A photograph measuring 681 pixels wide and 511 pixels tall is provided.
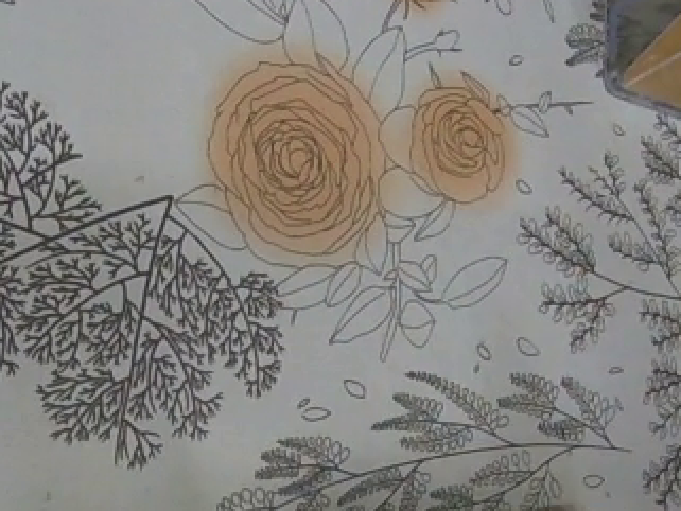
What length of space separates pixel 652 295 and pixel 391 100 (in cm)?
8.9

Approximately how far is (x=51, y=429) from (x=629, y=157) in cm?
15.8

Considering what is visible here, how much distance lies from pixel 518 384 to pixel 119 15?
114 mm

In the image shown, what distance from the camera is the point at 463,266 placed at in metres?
0.184

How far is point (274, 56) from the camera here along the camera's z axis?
0.540 feet

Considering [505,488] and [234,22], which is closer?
[234,22]

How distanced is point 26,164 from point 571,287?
0.128 metres

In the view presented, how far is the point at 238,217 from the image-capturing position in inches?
6.13

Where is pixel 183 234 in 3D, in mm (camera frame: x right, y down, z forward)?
(-29, -4, 149)

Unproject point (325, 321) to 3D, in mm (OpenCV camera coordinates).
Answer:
(-3, 13, 163)

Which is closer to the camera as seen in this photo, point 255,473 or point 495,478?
point 255,473

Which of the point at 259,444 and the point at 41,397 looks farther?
the point at 259,444

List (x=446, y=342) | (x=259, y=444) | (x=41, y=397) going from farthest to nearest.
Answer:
(x=446, y=342)
(x=259, y=444)
(x=41, y=397)

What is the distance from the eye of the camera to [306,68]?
0.552ft

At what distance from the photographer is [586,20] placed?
21.6 centimetres

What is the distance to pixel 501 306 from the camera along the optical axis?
18.9 cm

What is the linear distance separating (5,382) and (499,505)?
4.28 inches

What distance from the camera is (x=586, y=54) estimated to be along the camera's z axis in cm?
21.5

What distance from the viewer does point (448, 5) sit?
19.2 centimetres

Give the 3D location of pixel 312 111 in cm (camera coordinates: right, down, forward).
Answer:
(-0.6, -2.9, 16.8)

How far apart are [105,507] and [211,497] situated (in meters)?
0.020

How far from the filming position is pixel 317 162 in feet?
0.547

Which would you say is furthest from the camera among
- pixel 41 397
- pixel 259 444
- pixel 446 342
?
pixel 446 342
